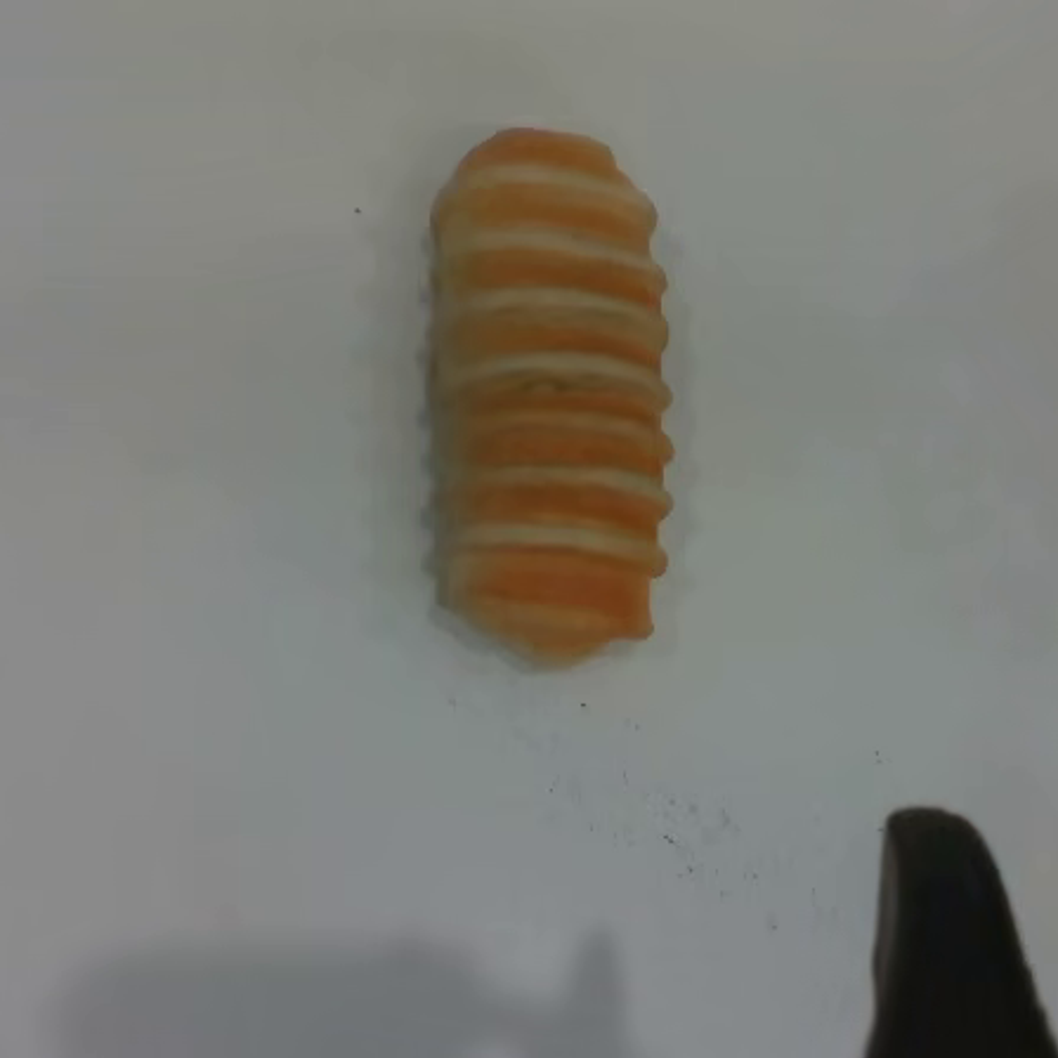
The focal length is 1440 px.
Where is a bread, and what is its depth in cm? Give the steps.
Pixel: (549, 331)
Endpoints: (543, 132), (559, 663)
Size in pixels = sqrt((559 - 543)^2 + (663 - 132)^2) = 531 px
True size: about 14.7 cm
Depth = focal length * true size / size in pixels = 1440 * 14.7 / 531 = 39.9 cm
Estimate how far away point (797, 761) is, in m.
0.397
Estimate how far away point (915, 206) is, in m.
0.452
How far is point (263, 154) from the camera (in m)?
0.414
